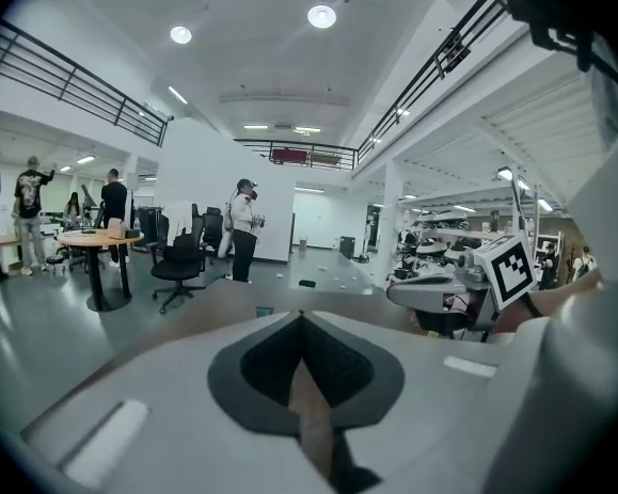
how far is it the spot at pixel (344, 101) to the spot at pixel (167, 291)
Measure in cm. I get 750 cm.
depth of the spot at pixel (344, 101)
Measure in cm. Roughly 469 cm.
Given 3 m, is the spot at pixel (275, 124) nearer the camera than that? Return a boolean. false
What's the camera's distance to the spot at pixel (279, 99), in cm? I'd estimate 476 cm.
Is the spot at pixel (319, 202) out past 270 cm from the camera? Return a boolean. true
